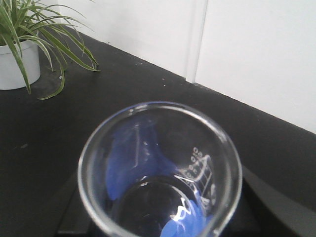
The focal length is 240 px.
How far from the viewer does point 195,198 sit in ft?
0.36

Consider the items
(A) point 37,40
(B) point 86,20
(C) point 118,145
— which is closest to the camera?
(C) point 118,145

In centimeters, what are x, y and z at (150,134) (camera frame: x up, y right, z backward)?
(-1.2, -0.3, -11.7)

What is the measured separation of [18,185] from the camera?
17.19 inches

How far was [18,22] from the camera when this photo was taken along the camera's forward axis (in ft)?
1.97

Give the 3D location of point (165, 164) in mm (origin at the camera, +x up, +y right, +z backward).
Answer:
(-27, 4, -120)

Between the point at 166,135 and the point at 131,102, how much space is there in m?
0.56

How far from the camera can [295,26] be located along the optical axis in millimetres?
534

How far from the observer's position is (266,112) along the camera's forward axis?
65.4cm

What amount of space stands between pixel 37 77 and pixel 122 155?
710mm

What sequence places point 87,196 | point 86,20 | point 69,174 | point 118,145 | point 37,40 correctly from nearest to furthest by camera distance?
point 87,196
point 118,145
point 69,174
point 37,40
point 86,20

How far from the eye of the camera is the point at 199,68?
0.74 m

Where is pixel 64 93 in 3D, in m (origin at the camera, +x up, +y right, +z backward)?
(0.045, -0.259, -0.678)

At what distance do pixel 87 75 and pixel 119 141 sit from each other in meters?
0.71

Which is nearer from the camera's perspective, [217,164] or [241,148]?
[217,164]

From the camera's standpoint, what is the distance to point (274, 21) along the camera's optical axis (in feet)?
1.83

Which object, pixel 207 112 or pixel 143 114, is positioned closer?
pixel 143 114

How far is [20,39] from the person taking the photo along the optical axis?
62.2 cm

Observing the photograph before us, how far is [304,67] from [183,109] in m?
0.55

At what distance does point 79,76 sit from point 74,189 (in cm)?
71.6

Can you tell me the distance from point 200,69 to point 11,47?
492mm

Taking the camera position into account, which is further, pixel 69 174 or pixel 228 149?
pixel 69 174

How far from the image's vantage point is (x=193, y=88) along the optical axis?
2.438 feet
